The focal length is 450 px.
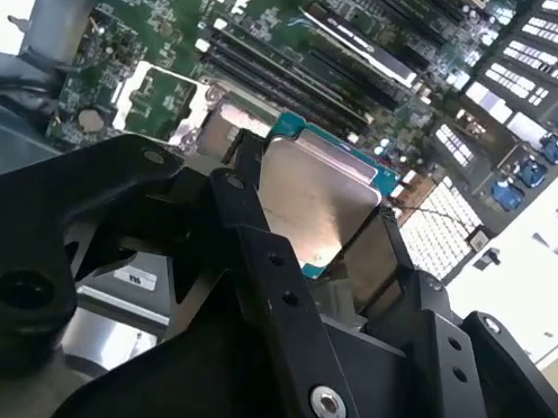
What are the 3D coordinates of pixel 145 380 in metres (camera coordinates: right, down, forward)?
(-0.019, 0.024, 0.064)

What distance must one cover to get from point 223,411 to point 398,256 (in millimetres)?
77

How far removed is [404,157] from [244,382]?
1.165 ft

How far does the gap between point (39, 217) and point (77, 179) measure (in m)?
0.014

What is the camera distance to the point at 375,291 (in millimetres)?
128

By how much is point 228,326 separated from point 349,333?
0.081 ft

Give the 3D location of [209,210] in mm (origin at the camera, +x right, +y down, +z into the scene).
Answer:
(-16, 0, 102)

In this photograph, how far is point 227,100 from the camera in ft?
1.229

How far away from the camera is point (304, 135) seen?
0.441 ft

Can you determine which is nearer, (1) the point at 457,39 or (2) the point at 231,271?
(2) the point at 231,271

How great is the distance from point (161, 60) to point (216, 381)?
33.8 cm

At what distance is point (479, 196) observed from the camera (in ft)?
1.020

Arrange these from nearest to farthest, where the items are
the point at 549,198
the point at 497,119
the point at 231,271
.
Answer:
the point at 231,271
the point at 549,198
the point at 497,119

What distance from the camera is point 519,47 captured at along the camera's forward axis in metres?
0.331

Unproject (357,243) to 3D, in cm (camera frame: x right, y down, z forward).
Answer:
(2.7, 1.2, 15.1)

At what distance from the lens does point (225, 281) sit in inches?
3.42

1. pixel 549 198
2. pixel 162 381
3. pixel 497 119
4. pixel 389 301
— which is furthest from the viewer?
pixel 497 119

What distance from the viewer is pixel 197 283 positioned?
0.096 metres

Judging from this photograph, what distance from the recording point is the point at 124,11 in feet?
1.125

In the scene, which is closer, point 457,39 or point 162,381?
point 162,381

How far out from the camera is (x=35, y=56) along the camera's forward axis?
374 mm

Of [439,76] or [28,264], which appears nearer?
[28,264]

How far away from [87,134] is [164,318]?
186 mm
